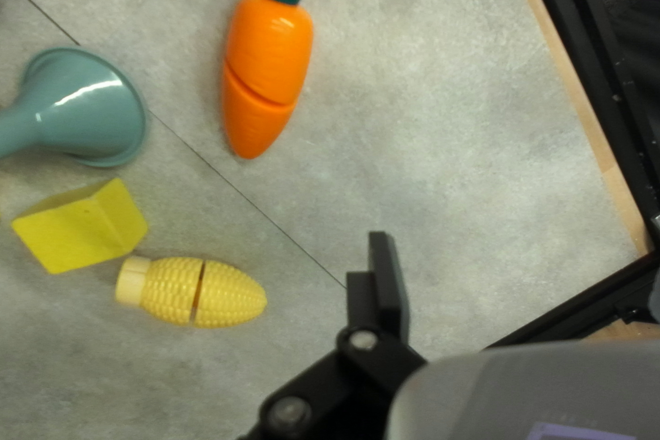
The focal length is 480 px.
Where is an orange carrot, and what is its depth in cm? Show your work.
Pixel: (271, 57)
Opposite edges: (222, 71), (304, 80)
Apparent size = sqrt((304 - 222)**2 + (80 - 71)**2) = 82 px
Physical size ~ 3.3 cm
Depth = focal length * physical size / apparent size = 480 * 3.3 / 82 = 19.3 cm
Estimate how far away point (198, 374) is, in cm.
32.8
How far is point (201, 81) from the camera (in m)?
0.220
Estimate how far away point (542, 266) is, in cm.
31.2
